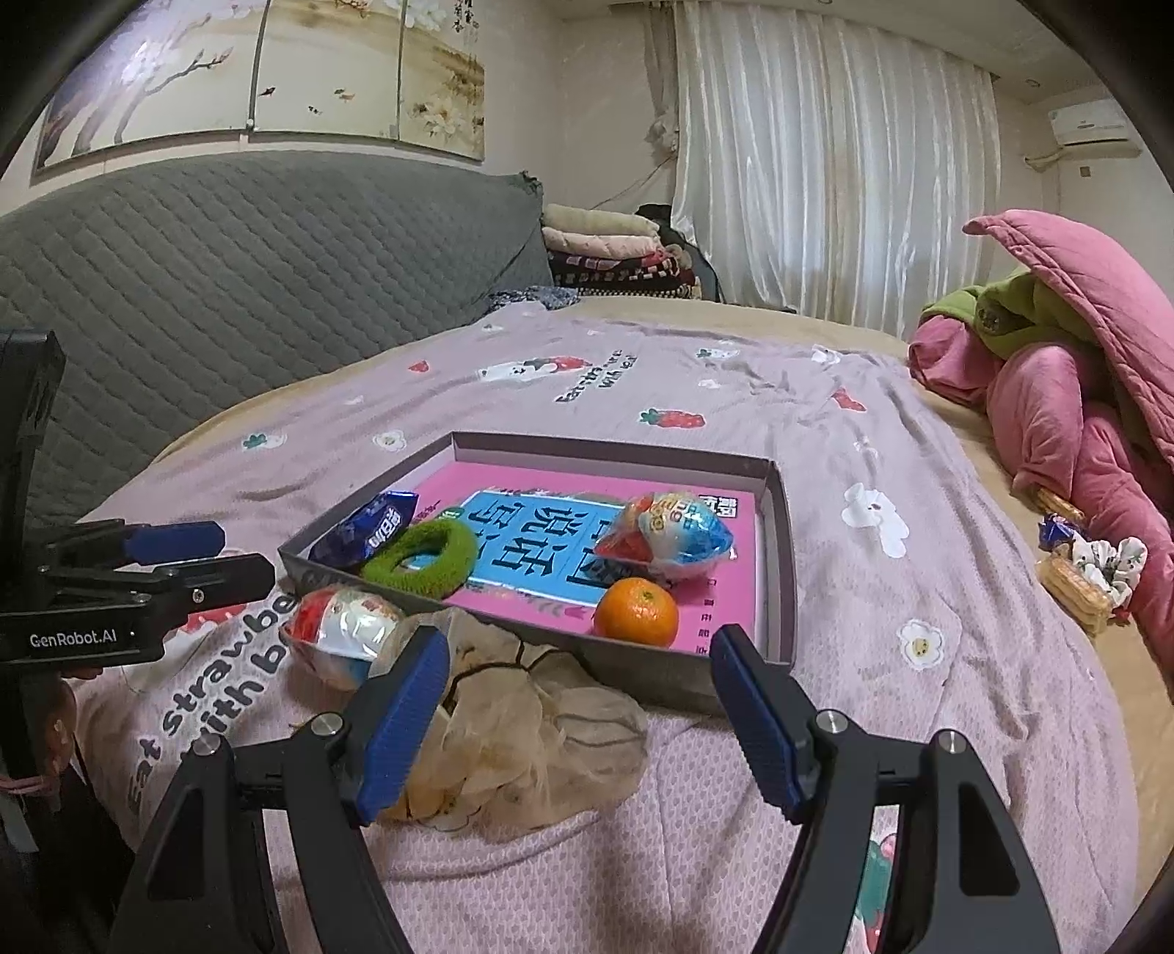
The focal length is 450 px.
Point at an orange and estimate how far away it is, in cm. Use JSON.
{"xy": [635, 611], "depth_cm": 19.3}
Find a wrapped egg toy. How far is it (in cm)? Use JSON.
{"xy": [672, 540], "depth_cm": 23.3}
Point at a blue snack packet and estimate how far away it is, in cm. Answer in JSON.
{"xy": [367, 527], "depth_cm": 25.4}
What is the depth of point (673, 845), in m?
0.132
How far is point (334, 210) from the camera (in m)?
0.743
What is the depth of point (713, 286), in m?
2.286
